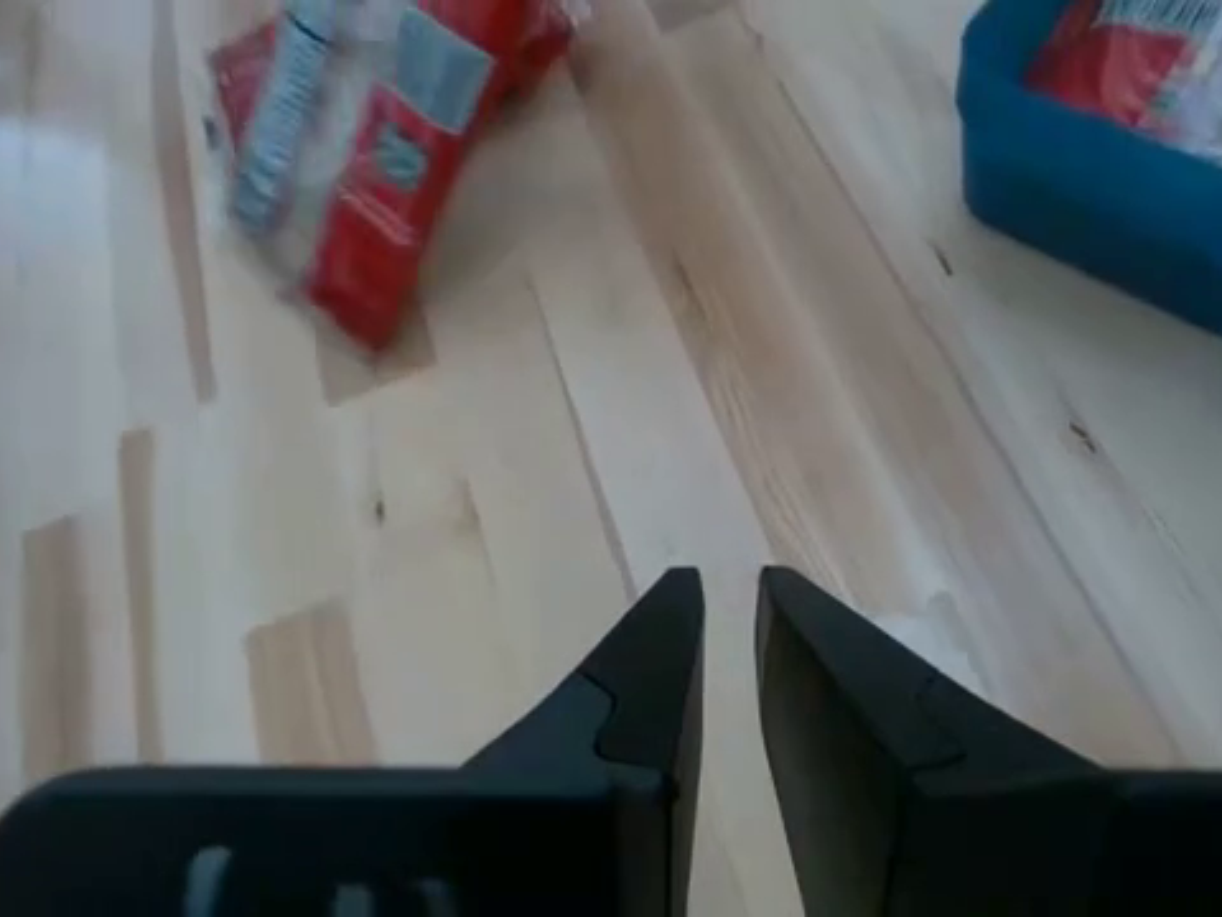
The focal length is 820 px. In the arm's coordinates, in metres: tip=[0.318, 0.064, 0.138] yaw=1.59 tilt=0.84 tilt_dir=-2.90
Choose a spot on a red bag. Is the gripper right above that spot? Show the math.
Red bag: at (350, 115)
Where the gripper would land: (809, 739)
Offset right in the image ≈ -0.147 m
Offset up in the image ≈ 0.220 m
Image right, in the arm's axes = (cos(yaw), sin(yaw)) = (cos(1.59), sin(1.59)) = (-0.019, 1.000)
Image up, in the arm's axes = (-sin(yaw), cos(yaw)) = (-1.000, -0.019)
Move = offset right × image right + offset up × image up = -0.147 × (-0.019, 1.000) + 0.220 × (-1.000, -0.019) = (-0.217, -0.151) m
Target = tip + move = (0.318, 0.064) + (-0.217, -0.151) = (0.101, -0.087) m
Length of the move = √((-0.217)² + (-0.151)²) = 0.264 m
Lined up (within 0.02 m)? 0.264 ≥ 0.02, so no
